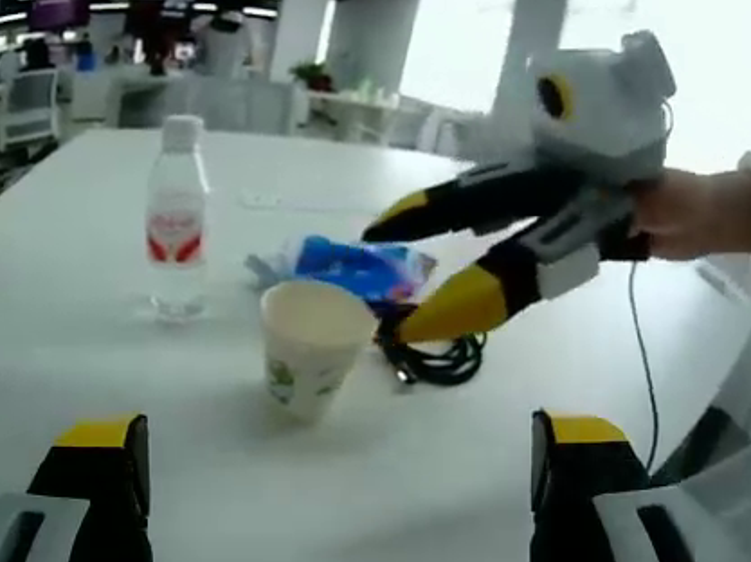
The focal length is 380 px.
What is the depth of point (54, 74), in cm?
193.3
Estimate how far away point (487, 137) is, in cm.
306.3
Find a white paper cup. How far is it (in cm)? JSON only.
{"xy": [317, 326], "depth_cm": 25.5}
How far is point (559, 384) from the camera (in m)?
0.328
